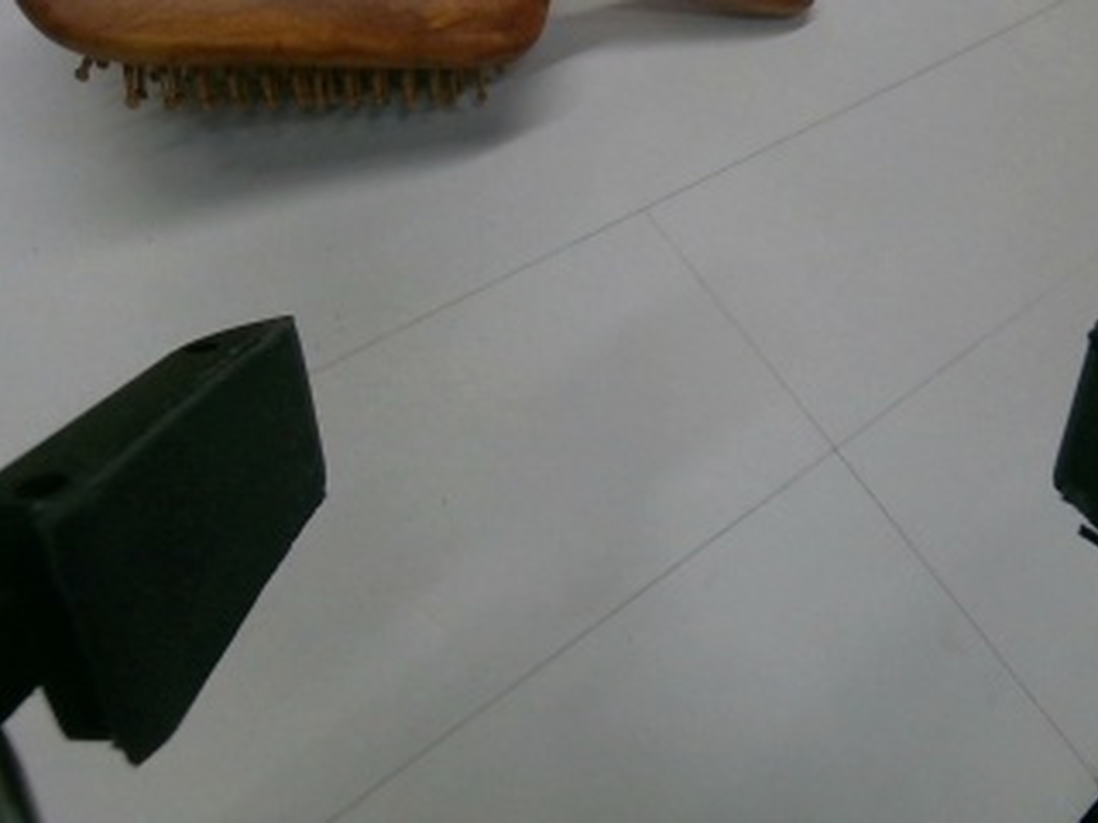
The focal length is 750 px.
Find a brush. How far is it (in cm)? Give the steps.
Pixel: (204, 53)
Endpoints: (84, 54), (519, 54)
Apparent size = 519 - 84 = 435 px
Actual size ≈ 10.2 cm
Distance from the camera = focal length * actual size / apparent size = 750 * 10.2 / 435 = 17.6 cm
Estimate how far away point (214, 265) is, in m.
0.195
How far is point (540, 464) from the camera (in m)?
0.190
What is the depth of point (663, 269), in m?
0.219
